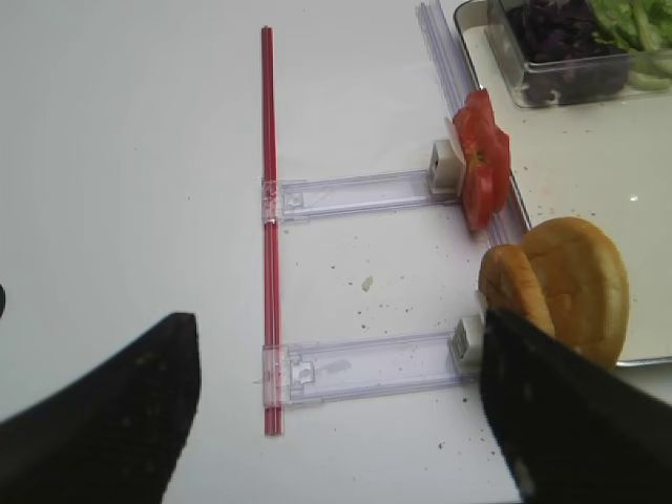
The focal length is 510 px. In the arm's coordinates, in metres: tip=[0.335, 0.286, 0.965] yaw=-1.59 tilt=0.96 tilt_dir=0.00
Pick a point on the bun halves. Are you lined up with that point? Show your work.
Bun halves: pixel (557, 290)
Going straight down, the gripper lands at: (345, 478)
Offset right in the image ~ 0.118 m
Offset up in the image ~ 0.084 m
Image right, in the arm's axes = (cos(yaw), sin(yaw)) = (cos(-1.59), sin(-1.59)) = (-0.019, -1.000)
Image up, in the arm's axes = (-sin(yaw), cos(yaw)) = (1.000, -0.019)
Move = offset right * image right + offset up * image up = 0.118 * (-0.019, -1.000) + 0.084 * (1.000, -0.019) = (0.082, -0.120) m
Target = tip + move = (0.335, 0.286) + (0.082, -0.120) = (0.417, 0.166) m
Distance to move = sqrt(0.082**2 + (-0.120)**2) = 0.145 m
Lined up (within 0.02 m)? 0.145 >= 0.02, so no
